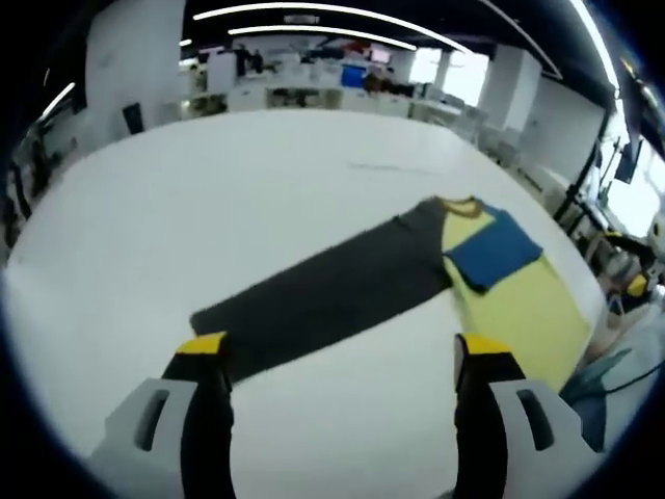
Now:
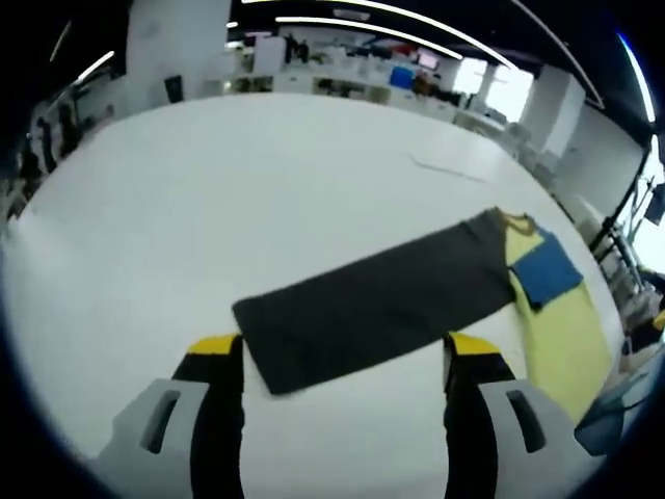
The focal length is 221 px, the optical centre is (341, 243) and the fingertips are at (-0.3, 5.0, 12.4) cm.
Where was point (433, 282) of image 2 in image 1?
[360, 278]
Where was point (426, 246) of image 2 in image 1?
[356, 246]
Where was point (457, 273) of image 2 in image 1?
[385, 268]
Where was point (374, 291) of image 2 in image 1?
[305, 292]
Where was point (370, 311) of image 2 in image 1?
[301, 309]
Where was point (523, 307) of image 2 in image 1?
[461, 292]
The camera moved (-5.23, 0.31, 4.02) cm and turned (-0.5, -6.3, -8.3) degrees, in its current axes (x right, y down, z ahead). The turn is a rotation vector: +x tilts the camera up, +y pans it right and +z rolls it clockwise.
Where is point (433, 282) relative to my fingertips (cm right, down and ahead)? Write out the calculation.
Same point in image 1: (360, 278)
Lens distortion: too large to triangulate
Depth by eye ≈ 22.1 cm
Right of the camera ≈ 10.0 cm
Down from the camera ≈ 4.2 cm
From the fingertips = (right, down, depth) − fingertips = (10.0, 4.2, 22.1) − (-0.3, 5.0, 12.4) = (10.3, -0.8, 9.7) cm
Is that point where the fingertips would close? no
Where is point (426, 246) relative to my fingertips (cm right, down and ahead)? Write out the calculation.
Same point in image 1: (356, 246)
Lens distortion: too large to triangulate
Depth by eye ≈ 25.8 cm
Right of the camera ≈ 10.5 cm
Down from the camera ≈ 0.4 cm
From the fingertips = (right, down, depth) − fingertips = (10.5, 0.4, 25.8) − (-0.3, 5.0, 12.4) = (10.8, -4.6, 13.4) cm
Is that point where the fingertips would close? no
